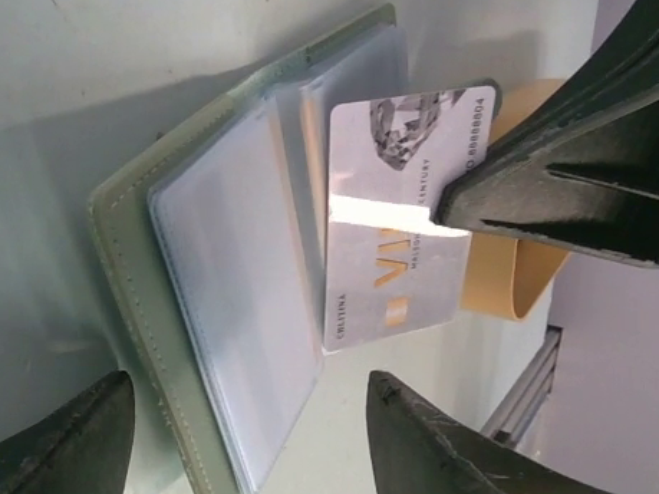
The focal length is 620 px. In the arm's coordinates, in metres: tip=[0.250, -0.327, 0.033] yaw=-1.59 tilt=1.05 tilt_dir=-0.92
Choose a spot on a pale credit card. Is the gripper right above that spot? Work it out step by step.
Pale credit card: pixel (408, 142)
Going straight down, the gripper lands at: (220, 376)
Offset right in the image ≈ 0.073 m
Offset up in the image ≈ 0.053 m
Image right, in the arm's axes = (cos(yaw), sin(yaw)) = (cos(-1.59), sin(-1.59)) = (-0.019, -1.000)
Image up, in the arm's axes = (-sin(yaw), cos(yaw)) = (1.000, -0.019)
Move = offset right × image right + offset up × image up = 0.073 × (-0.019, -1.000) + 0.053 × (1.000, -0.019) = (0.052, -0.074) m
Goal = tip + move = (0.250, -0.327) + (0.052, -0.074) = (0.302, -0.401) m
Distance to move = √(0.052² + (-0.074)²) = 0.090 m
Lined up (within 0.02 m)? 0.090 ≥ 0.02, so no
